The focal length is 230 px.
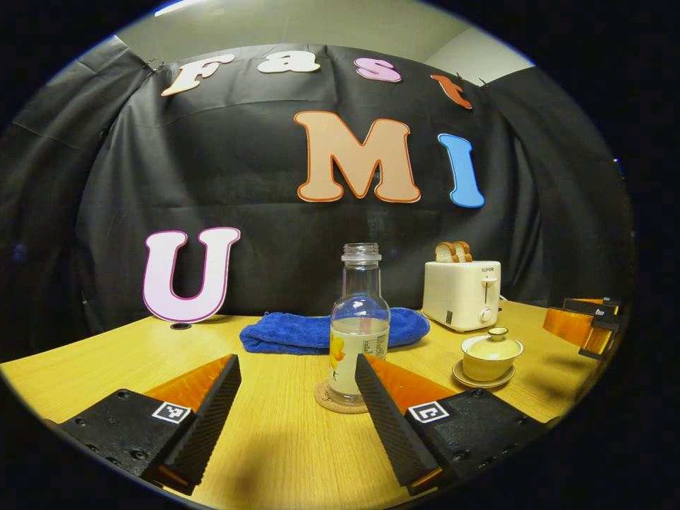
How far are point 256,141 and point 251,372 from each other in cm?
65.6

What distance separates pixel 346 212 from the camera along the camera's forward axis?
61.3cm

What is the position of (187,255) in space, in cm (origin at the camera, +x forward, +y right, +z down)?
(56.1, -44.7, -0.1)

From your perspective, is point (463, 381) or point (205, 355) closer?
point (463, 381)

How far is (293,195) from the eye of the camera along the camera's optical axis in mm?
588

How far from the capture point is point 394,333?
384 millimetres

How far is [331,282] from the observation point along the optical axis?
2.070 feet

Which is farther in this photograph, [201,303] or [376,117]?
[376,117]

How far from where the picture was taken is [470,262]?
0.47 metres

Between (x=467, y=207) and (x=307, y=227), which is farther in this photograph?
(x=467, y=207)

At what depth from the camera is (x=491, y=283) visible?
0.42 meters

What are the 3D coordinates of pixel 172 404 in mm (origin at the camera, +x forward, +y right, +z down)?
(55, -65, 71)

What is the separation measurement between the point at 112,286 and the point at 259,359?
21.86 inches

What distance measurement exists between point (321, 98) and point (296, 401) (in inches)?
33.87

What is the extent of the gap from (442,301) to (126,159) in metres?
1.09

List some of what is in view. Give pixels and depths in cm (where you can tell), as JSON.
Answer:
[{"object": "white toaster", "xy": [461, 294], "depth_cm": 44.2}, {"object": "teacup", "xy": [489, 351]}, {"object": "blue towel", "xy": [299, 333], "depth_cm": 39.0}, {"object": "water bottle", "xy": [359, 322]}, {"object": "round coaster", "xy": [333, 405], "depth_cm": 20.2}, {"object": "wooden table", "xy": [115, 362]}]

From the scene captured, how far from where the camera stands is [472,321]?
16.72 inches

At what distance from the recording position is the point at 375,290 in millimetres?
227
